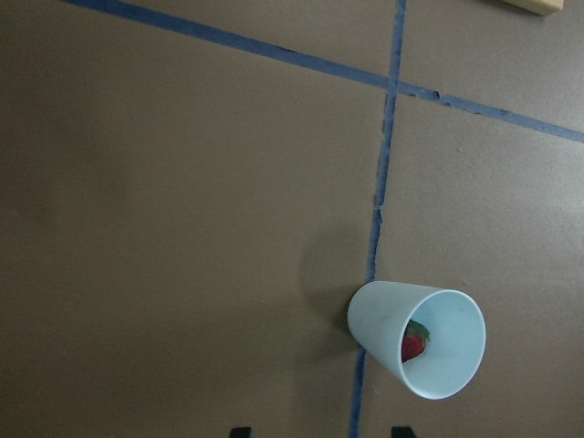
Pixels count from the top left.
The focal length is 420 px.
The z-distance from the camera to the surface at [553, 70] is 43 cm.
The z-distance from the camera to the surface at [325, 401] is 35 cm.
The z-distance from the camera to the surface at [308, 336] is 34 cm.
The z-distance from the camera to the surface at [563, 29] is 43 cm.
The z-distance from the camera to the surface at [377, 342] is 30 cm.
The z-distance from the camera to the surface at [294, 28] is 32 cm.
